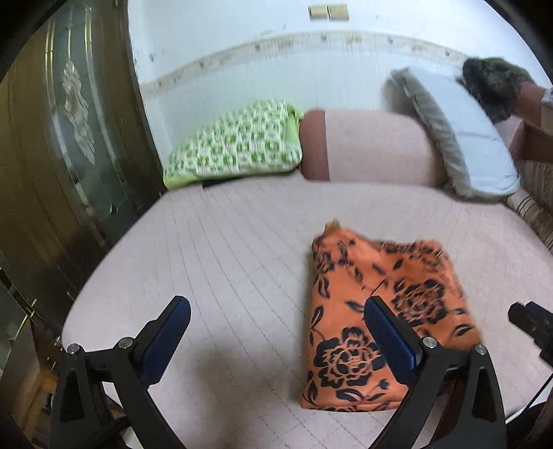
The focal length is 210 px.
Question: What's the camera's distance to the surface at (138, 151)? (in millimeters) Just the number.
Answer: 908

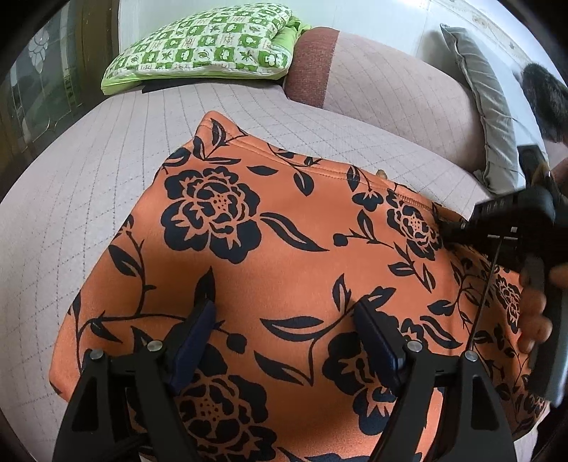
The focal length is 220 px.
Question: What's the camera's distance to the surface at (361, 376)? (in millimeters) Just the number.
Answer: 98

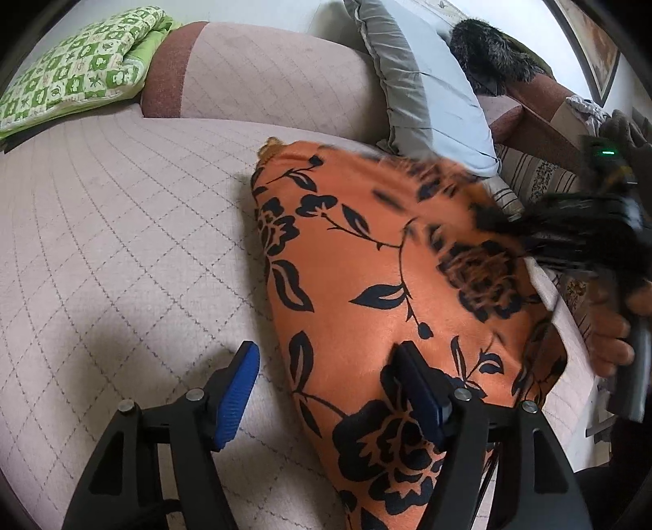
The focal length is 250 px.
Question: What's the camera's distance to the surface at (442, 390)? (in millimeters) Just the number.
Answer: 75

